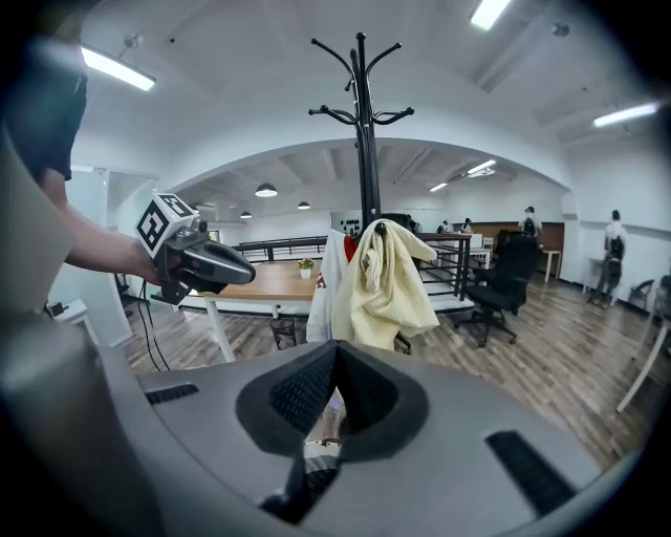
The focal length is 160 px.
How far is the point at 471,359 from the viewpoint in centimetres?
98.8

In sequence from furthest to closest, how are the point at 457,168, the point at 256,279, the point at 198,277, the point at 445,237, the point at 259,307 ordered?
the point at 457,168 > the point at 259,307 > the point at 445,237 > the point at 256,279 > the point at 198,277

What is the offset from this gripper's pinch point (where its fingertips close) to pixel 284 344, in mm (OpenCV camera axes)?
(-514, 725, 1312)

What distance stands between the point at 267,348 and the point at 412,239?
163.1 centimetres

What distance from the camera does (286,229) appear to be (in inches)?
267.24

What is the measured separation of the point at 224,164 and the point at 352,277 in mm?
2440

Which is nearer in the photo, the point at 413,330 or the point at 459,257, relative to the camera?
the point at 413,330

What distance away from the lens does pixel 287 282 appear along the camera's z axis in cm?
99.6

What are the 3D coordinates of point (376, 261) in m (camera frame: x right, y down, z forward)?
(0.070, -0.007, 0.277)

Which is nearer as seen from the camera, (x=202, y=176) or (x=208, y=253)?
(x=208, y=253)

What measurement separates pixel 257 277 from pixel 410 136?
216.8cm

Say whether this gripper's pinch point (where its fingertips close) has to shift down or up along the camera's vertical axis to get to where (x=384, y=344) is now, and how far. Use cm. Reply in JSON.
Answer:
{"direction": "down", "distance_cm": 10.5}

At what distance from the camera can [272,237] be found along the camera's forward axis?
6.878 metres

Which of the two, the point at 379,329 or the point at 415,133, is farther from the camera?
the point at 415,133

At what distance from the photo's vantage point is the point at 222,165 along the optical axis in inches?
64.20

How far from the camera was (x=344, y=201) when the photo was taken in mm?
6450

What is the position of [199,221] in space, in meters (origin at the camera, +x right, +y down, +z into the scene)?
(-0.222, -0.070, 0.203)

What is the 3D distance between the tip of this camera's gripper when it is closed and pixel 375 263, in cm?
19.4

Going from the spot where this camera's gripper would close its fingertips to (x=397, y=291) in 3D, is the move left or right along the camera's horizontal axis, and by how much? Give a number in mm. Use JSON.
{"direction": "right", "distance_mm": 119}

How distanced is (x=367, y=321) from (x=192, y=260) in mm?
305

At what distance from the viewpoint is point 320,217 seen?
668.3 centimetres

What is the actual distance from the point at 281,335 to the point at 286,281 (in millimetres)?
714

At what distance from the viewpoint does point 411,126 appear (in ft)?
4.577

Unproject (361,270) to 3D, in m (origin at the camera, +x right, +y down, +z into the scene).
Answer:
(0.044, 0.009, 0.297)

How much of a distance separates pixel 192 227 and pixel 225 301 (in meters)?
0.837

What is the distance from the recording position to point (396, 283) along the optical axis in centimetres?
28.6

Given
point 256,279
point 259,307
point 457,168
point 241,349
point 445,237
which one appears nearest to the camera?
point 256,279
